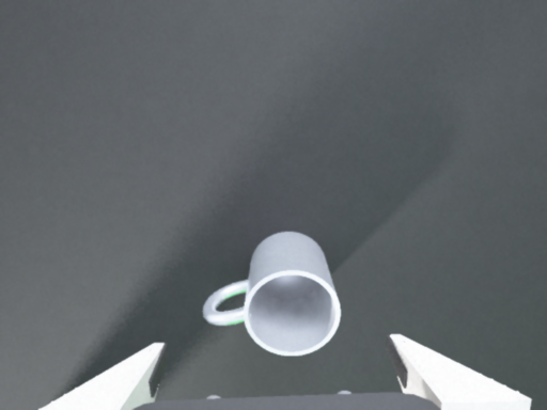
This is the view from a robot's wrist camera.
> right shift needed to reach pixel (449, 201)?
Yes
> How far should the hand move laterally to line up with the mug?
Right by 0.4 inches
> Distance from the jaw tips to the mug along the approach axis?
Around 6.6 inches
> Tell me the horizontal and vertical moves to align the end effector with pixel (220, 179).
Left by 1.7 inches, then up by 1.3 inches
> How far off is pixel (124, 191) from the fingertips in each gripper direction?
Left by 4.9 inches, then up by 0.9 inches, then forward by 6.9 inches
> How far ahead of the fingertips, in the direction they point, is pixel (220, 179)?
Around 6.9 inches
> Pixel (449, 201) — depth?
Around 12.4 inches
